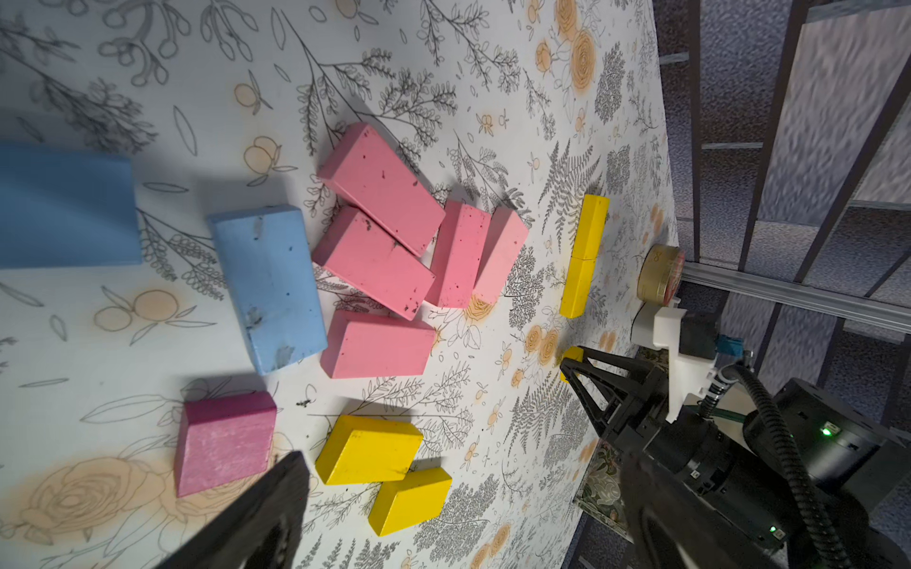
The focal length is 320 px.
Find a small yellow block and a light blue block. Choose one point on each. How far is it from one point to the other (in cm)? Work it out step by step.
Small yellow block: at (593, 218), depth ≈ 31.4 cm
Light blue block: at (261, 238), depth ≈ 11.7 cm
Gap across the image ≈ 20.8 cm
Depth gap = 31.4 − 11.7 = 19.7 cm
Straight-line distance = √(gap across the image² + depth gap²) = √(20.8² + 19.7²) = 28.6 cm
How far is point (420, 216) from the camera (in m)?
0.165
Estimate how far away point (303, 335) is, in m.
0.138
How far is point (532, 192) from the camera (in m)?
0.255
